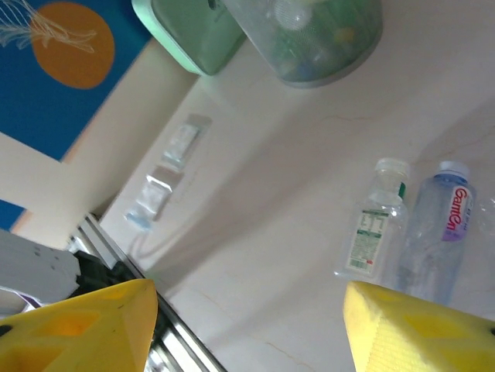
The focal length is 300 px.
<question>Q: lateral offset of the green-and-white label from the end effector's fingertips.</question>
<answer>right by 13.7 centimeters</answer>
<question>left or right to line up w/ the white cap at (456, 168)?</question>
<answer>right</answer>
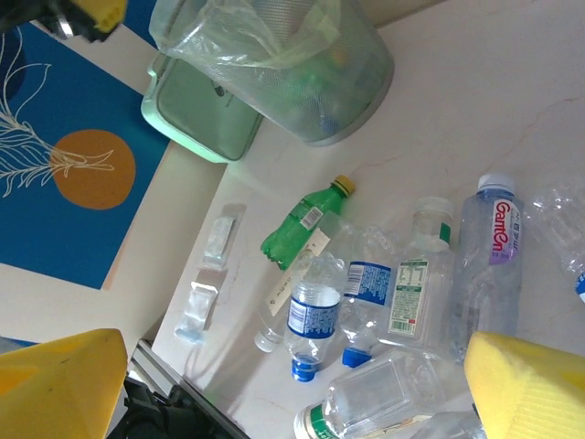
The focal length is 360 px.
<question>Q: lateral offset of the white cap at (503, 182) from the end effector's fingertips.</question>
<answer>right by 20.2 centimeters</answer>
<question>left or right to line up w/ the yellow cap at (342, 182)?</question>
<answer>right</answer>
